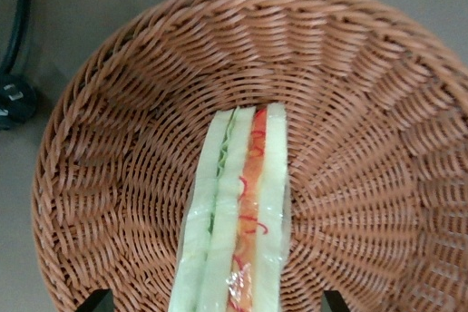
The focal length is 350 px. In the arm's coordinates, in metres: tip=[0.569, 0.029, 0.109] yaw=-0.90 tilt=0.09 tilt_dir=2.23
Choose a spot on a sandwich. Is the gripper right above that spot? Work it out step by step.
Sandwich: at (229, 241)
Spot straight below the gripper: (220, 295)
Gap right in the picture ≈ 0.004 m
Gap up in the picture ≈ 0.023 m
Picture right, in the arm's axes = (cos(yaw), sin(yaw)) = (cos(-0.90), sin(-0.90)) = (0.622, -0.783)
Picture up, in the arm's axes = (-sin(yaw), cos(yaw)) = (0.783, 0.622)
Move = gap right × picture right + gap up × picture up = 0.004 × (0.622, -0.783) + 0.023 × (0.783, 0.622) = (0.020, 0.011) m
Goal = tip + move = (0.569, 0.029) + (0.020, 0.011) = (0.589, 0.040) m
Distance to move = √(0.020² + 0.011²) = 0.023 m
Lined up (within 0.02 m)? 0.023 ≥ 0.02, so no
